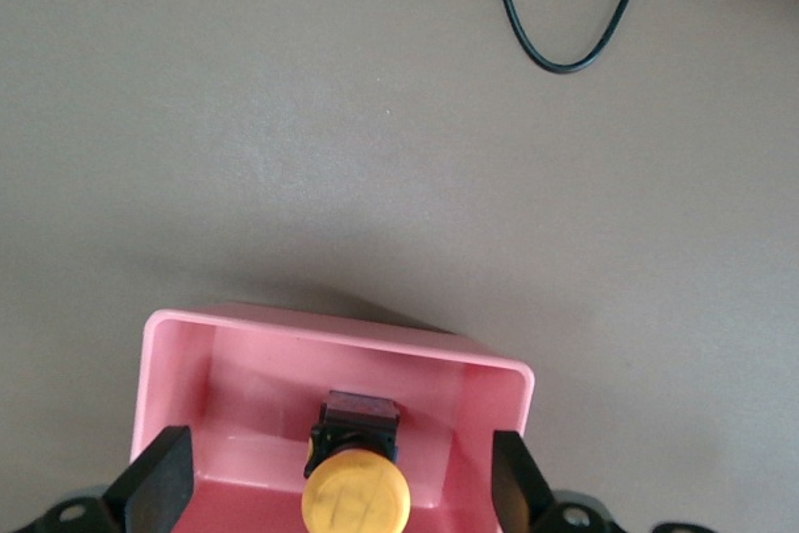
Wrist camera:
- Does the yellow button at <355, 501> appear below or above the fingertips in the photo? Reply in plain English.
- The yellow button at <355, 501> appears below the fingertips in the photo.
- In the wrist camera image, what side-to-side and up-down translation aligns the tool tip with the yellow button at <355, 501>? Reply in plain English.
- 0.1 inches right and 1.1 inches down.
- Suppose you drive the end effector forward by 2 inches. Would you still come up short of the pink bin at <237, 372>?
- yep
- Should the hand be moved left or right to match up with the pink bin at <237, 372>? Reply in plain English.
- The pink bin at <237, 372>? left.
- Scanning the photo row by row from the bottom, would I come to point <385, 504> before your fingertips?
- Yep.
